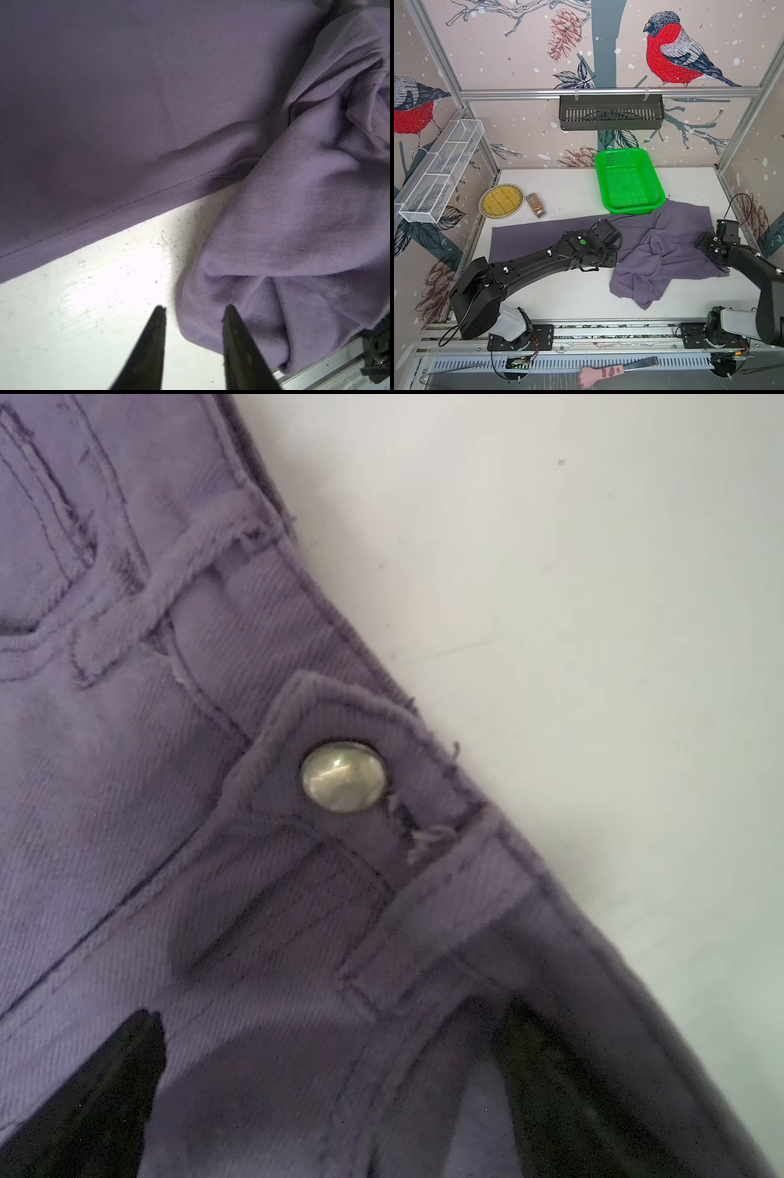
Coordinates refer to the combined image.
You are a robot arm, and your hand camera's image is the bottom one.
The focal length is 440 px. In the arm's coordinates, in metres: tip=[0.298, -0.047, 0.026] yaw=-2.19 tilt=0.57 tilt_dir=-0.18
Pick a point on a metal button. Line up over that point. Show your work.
Metal button: pixel (342, 776)
Where the gripper would land: (337, 1027)
Gap right in the image ≈ 0.003 m
Gap up in the image ≈ 0.051 m
Image right, in the arm's axes = (cos(yaw), sin(yaw)) = (cos(-2.19), sin(-2.19)) = (-0.580, -0.814)
Image up, in the arm's axes = (-sin(yaw), cos(yaw)) = (0.814, -0.580)
Move = gap right · image right + gap up · image up = 0.003 · (-0.580, -0.814) + 0.051 · (0.814, -0.580) = (0.040, -0.032) m
Target = tip + move = (0.298, -0.047) + (0.040, -0.032) = (0.338, -0.079) m
Distance to move = √(0.040² + (-0.032)²) = 0.051 m
Already lined up (within 0.02 m)? 0.051 ≥ 0.02, so no
